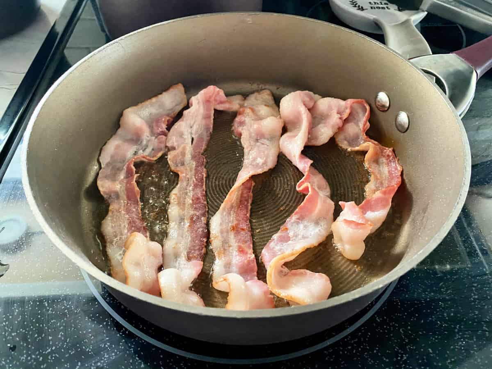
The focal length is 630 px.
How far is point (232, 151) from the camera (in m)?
0.487
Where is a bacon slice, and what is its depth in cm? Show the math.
Position in the image: (189, 196)
Edge pixels: (176, 301), (207, 87)
Size in the image = √((207 - 176)² + (301 - 87)²) = 216 px
Real size ≈ 15.3 cm
Distance from the camera = focal length · real size / size in the image = 630 · 15.3 / 216 = 44.6 cm
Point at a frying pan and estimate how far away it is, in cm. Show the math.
Position in the image: (273, 199)
Edge pixels: (25, 140), (470, 174)
Size in the image = √((470 - 25)² + (174 - 140)²) = 446 px
Real size ≈ 32.2 cm
Distance from the camera = focal length · real size / size in the image = 630 · 32.2 / 446 = 45.5 cm
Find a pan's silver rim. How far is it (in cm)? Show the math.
Position in the image: (262, 312)
Edge pixels: (28, 194), (462, 205)
Size in the image = √((462 - 28)² + (205 - 194)²) = 434 px
Real size ≈ 23.0 cm
Distance from the camera = focal length · real size / size in the image = 630 · 23.0 / 434 = 33.4 cm
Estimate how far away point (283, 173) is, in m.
0.471
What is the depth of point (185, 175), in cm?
45.8
